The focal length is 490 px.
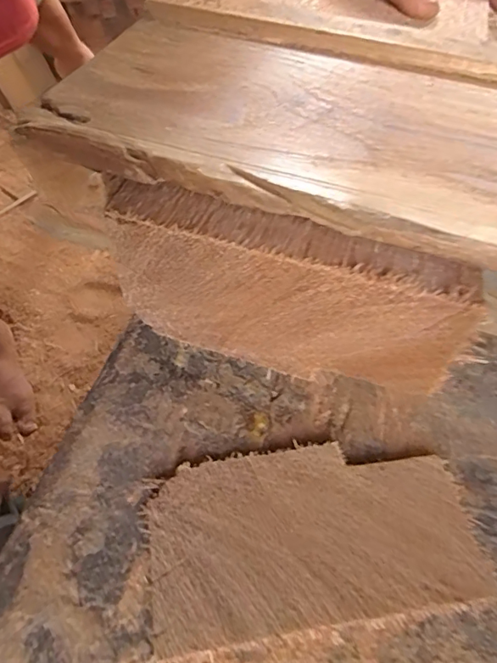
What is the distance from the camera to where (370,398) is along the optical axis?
0.204m

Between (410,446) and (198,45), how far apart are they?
6.90 inches

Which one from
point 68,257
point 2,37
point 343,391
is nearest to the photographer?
point 343,391

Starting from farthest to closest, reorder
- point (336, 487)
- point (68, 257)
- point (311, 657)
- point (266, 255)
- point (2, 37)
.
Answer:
point (68, 257) → point (2, 37) → point (336, 487) → point (311, 657) → point (266, 255)

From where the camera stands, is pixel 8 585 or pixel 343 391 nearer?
pixel 8 585

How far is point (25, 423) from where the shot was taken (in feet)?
2.658

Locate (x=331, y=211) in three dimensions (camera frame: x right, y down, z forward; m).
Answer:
(0.021, -0.030, 0.122)

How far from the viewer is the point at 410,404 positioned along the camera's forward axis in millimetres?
201

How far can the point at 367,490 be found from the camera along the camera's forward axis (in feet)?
0.582

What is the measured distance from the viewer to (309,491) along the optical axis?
0.576 ft

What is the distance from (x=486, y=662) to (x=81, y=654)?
0.393ft

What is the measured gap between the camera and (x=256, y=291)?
0.144 m

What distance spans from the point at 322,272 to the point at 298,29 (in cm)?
10.8

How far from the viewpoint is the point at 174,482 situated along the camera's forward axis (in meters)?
0.175

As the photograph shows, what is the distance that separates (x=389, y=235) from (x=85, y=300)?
913mm

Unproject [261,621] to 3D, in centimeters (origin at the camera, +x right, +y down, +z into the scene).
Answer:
(0.4, 8.5, 15.3)

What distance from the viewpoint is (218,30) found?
0.606 ft

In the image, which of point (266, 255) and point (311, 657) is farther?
point (311, 657)

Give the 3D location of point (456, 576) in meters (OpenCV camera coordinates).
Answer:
(0.065, 0.077, 0.163)

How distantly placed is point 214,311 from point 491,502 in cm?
12.0

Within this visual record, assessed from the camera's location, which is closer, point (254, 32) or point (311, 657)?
point (311, 657)

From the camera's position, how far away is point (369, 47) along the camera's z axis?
17.6 cm
